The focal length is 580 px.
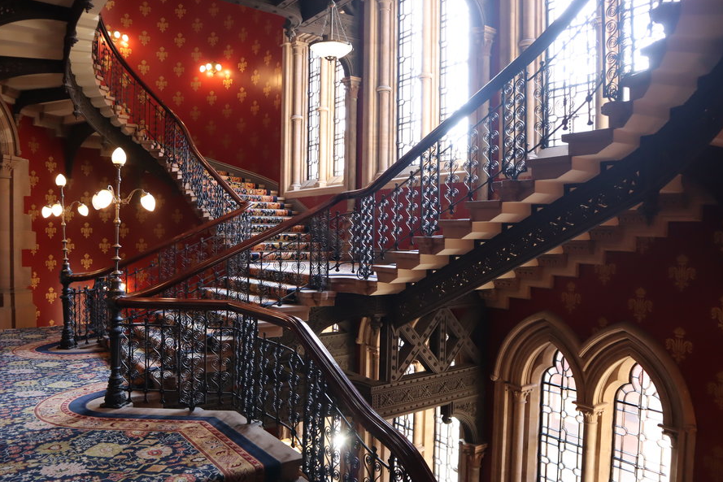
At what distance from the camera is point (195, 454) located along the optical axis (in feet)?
11.9

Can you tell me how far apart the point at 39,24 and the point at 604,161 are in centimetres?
723

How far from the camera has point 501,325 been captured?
25.1ft

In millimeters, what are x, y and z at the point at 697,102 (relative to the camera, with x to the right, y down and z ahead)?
(2136, -879, 3753)

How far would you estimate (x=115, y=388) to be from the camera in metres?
4.60

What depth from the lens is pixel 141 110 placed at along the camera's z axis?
494 inches

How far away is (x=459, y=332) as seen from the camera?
7481 mm

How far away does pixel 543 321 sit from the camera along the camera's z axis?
704 cm

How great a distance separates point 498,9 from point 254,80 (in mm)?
6965

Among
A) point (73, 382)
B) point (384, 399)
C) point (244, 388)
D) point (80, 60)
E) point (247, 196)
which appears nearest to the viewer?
point (244, 388)

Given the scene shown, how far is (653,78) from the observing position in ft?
11.3

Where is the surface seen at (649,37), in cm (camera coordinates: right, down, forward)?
(184, -130, 377)

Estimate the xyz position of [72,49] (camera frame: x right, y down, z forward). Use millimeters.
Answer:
(-4244, -2820, 8401)

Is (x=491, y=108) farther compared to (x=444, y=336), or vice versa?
(x=444, y=336)

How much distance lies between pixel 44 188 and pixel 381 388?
8280 mm

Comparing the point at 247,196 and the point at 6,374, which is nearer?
the point at 6,374

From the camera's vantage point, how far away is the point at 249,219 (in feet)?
29.1

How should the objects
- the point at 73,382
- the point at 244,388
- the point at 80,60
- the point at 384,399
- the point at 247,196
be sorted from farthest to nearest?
the point at 247,196 → the point at 80,60 → the point at 384,399 → the point at 73,382 → the point at 244,388

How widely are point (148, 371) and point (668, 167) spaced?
440 cm

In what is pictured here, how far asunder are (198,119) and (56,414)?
970 cm

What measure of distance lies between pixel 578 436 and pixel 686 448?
1.53 m

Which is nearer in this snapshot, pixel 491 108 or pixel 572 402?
pixel 491 108

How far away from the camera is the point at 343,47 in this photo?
706cm
